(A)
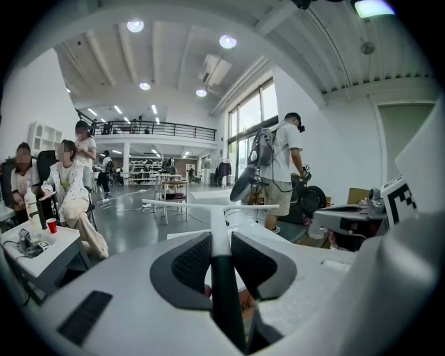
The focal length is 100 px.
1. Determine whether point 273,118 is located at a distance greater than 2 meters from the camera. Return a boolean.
True
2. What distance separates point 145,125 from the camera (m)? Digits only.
4.72
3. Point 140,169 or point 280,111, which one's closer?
point 280,111
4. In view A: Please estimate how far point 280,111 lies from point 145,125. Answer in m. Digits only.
6.40
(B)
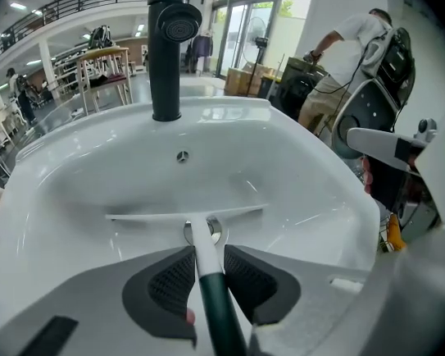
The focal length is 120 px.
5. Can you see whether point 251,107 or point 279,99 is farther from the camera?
point 279,99
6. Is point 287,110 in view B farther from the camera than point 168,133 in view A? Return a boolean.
False
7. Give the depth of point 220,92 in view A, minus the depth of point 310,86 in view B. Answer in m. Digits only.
3.49
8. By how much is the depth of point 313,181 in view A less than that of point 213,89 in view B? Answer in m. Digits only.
0.43
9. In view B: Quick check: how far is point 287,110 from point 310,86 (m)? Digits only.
0.37
